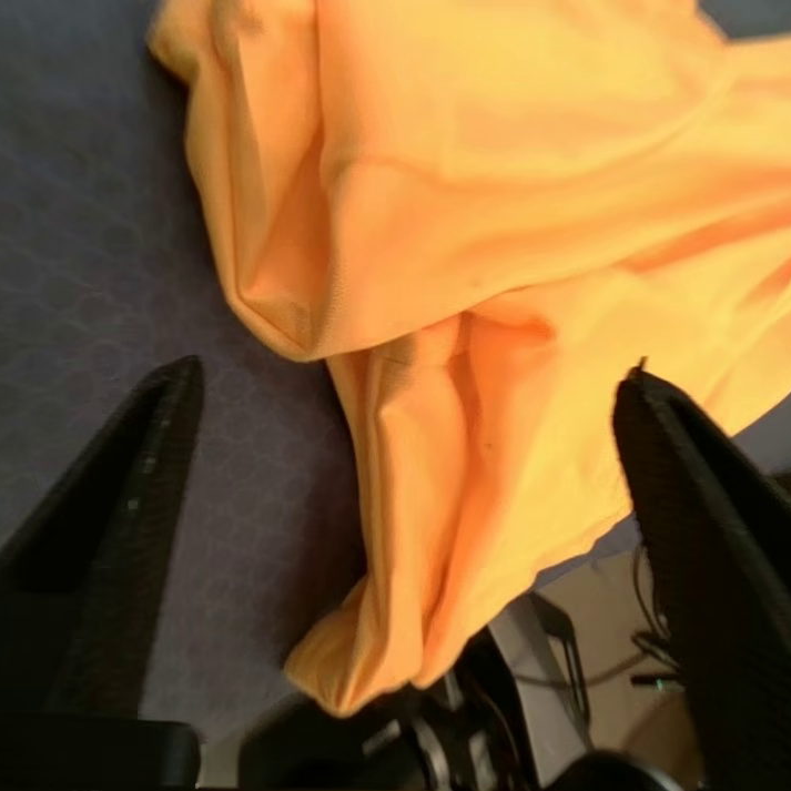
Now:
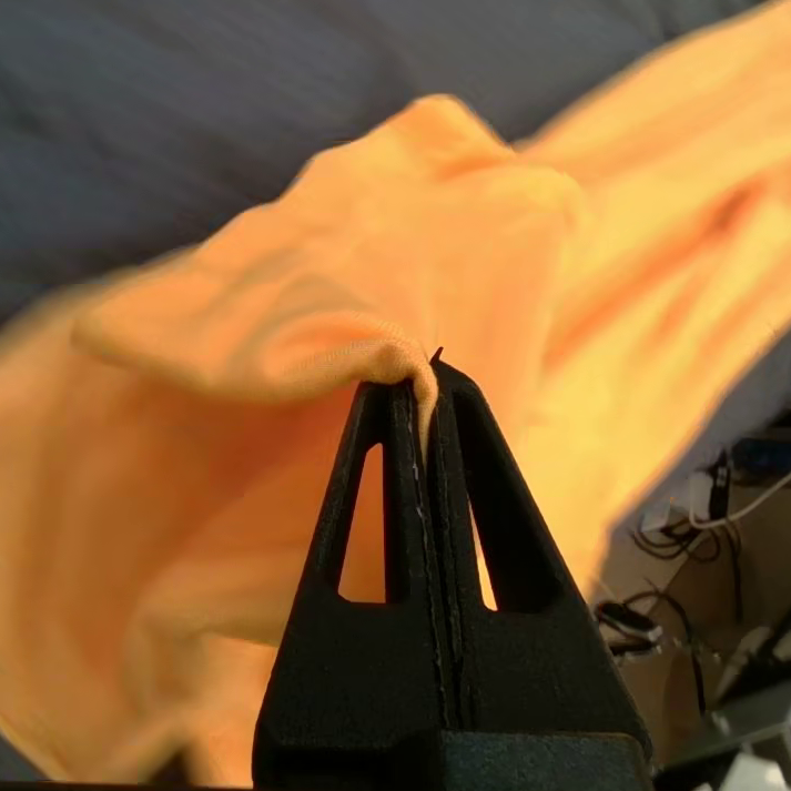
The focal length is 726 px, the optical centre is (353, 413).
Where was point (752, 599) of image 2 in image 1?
hidden
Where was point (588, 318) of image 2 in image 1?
[729, 229]
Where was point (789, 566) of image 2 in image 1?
out of view
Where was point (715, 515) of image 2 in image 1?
hidden
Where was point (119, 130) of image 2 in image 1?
out of view
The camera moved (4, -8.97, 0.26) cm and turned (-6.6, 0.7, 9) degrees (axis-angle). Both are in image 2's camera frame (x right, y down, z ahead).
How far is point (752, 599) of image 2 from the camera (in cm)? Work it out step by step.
Match in image 1: hidden, so can't triangulate
Depth ~ 140.0 cm
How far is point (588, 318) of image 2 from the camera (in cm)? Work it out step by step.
Match in image 1: (729, 229)
Lens distortion: small
With the camera's turn undone = (729, 229) rotated by (6.6, -0.7, -9) degrees = (692, 80)
Parallax in y = 80 - 318 = -238 px
Pixels from centre = 80 - 413 = -333 px
Depth = (focal length * move down - pixels from centre * move ahead) / parallax = (726 * (-8.97) - (-333) * 0.26) / (-238) = (-6512.22 - (-86.58)) / (-238) = -6425.64 / (-238) = 27.0 cm
